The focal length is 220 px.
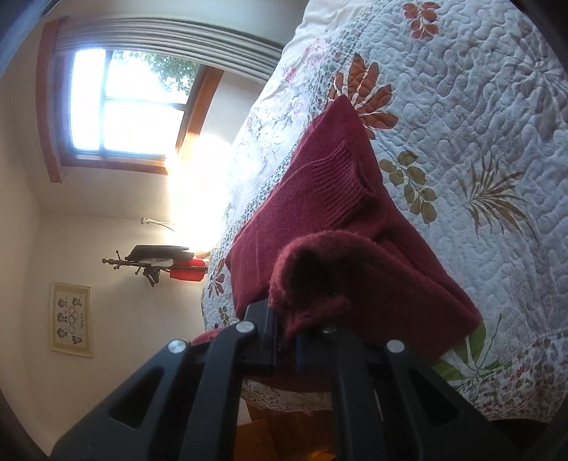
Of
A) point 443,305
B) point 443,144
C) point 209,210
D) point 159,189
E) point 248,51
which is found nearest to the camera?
point 443,305

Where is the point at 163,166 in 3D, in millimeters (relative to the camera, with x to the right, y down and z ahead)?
(-1395, -744, 2122)

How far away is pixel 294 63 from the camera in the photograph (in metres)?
0.757

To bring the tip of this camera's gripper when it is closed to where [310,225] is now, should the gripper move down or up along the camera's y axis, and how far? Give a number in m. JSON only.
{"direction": "up", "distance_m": 0.046}

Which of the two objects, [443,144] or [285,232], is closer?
[443,144]

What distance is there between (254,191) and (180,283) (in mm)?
2055

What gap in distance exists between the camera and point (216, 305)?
0.649 meters

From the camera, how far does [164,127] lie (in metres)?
1.841

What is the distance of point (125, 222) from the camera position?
249.7 cm

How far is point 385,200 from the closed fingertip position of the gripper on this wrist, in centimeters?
14.9

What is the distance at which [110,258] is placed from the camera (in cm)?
213.7

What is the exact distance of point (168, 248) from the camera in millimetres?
2233

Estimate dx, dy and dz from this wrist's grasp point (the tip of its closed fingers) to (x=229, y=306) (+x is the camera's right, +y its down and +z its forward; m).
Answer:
(-0.161, 0.174, 0.451)

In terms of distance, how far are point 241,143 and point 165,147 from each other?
1.369 m

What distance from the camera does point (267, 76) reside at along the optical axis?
1425 millimetres

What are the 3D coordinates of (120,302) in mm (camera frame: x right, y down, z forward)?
(-1960, 840, 1944)

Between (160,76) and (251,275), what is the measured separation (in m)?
2.073

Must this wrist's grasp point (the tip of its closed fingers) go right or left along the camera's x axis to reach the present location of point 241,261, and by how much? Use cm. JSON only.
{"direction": "left", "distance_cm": 9.1}

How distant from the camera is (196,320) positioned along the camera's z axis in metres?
2.385

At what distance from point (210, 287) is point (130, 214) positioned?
2.715 metres

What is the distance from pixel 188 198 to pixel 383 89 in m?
2.753

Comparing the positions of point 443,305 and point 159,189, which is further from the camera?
point 159,189

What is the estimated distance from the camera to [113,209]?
232.3cm

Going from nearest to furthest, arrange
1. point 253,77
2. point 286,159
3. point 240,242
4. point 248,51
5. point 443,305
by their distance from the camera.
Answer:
point 443,305, point 240,242, point 286,159, point 248,51, point 253,77

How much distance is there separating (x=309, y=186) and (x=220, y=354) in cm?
24.3

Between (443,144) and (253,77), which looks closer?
(443,144)

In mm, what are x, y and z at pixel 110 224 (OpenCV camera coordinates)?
(-2495, -112, 2358)
